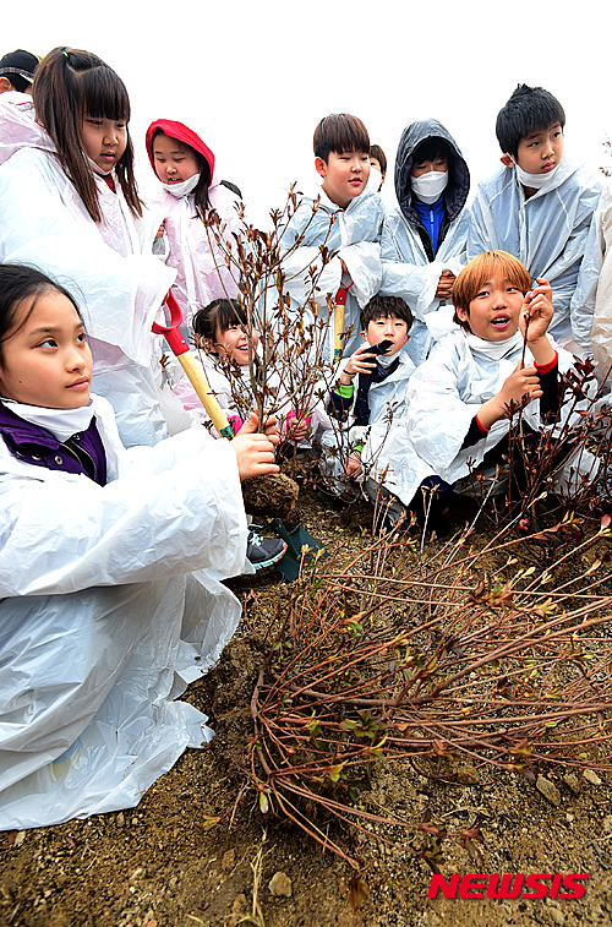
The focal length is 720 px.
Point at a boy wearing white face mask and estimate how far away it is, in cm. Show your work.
Location: (544, 212)
Opposite edges: (517, 87), (578, 352)
Span in pixels = sqrt((578 - 517)**2 + (352 - 87)**2) = 272 px
Physical span ~ 85.6 cm
Distance from the camera = focal length * physical span / span in pixels = 720 * 85.6 / 272 = 226.6 cm
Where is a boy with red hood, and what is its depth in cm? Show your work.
Location: (190, 214)
Opposite edges: (173, 121), (207, 303)
Span in pixels = sqrt((207 - 173)**2 + (303 - 121)**2) = 185 px
Physical span ~ 59.2 cm
Distance from the camera = focal length * physical span / span in pixels = 720 * 59.2 / 185 = 230.4 cm
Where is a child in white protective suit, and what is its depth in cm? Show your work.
Location: (487, 374)
Opposite edges: (441, 503), (519, 261)
Span in pixels = sqrt((519 - 441)**2 + (503 - 261)**2) = 254 px
Physical span ~ 64.8 cm
Distance from the camera = focal length * physical span / span in pixels = 720 * 64.8 / 254 = 183.7 cm
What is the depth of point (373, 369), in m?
2.149
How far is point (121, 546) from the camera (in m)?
1.131
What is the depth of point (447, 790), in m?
1.232
